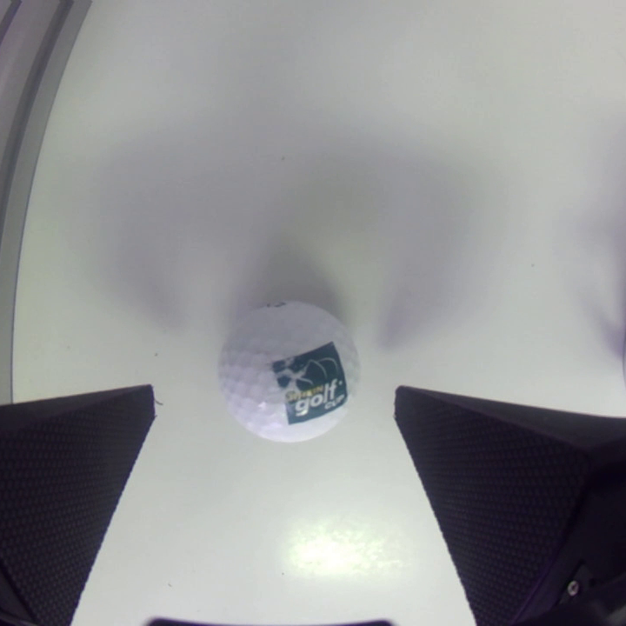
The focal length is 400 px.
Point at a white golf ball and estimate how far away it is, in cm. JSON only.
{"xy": [289, 366], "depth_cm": 10.1}
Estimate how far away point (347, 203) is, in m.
0.144
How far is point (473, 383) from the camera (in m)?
0.136
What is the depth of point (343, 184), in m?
0.145
